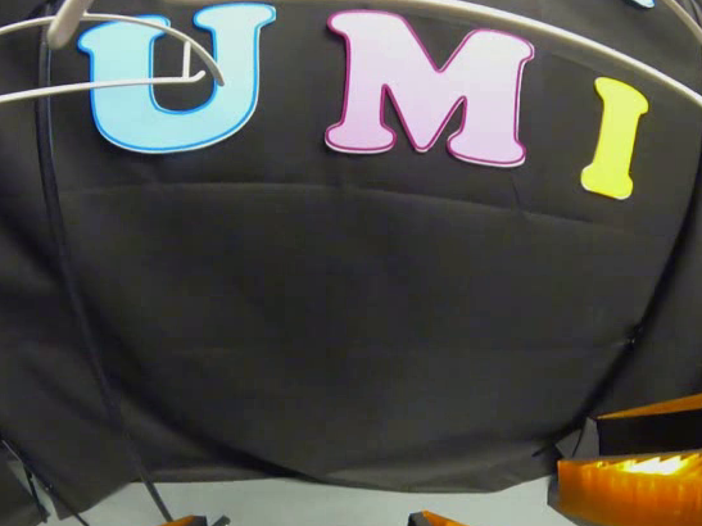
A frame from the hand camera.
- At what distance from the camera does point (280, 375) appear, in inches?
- 29.9 inches
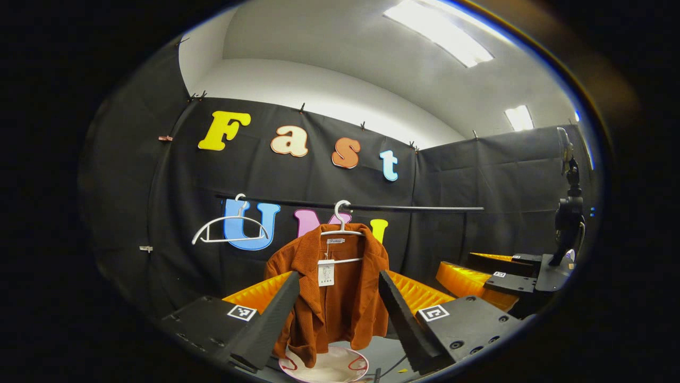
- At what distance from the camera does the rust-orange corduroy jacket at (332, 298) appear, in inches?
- 16.9 inches
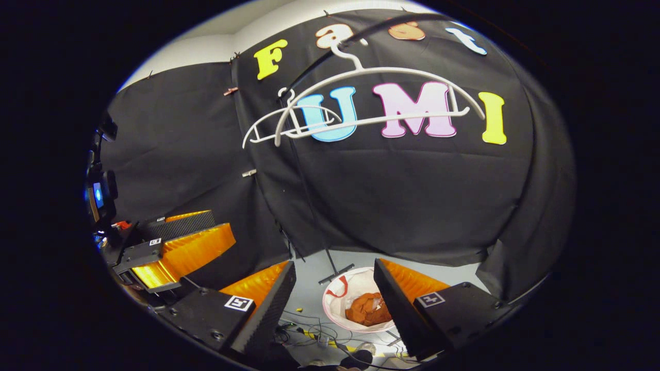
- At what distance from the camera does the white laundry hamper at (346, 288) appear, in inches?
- 24.0 inches
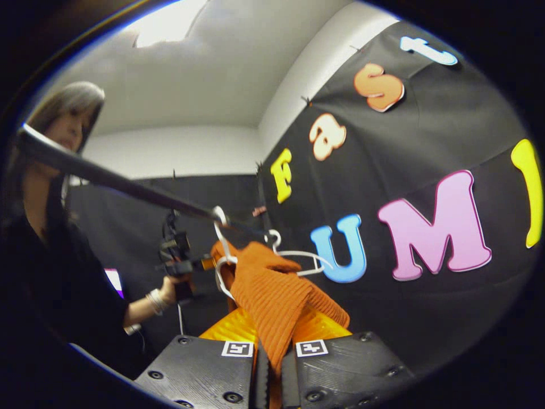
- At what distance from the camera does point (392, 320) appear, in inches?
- 16.1 inches
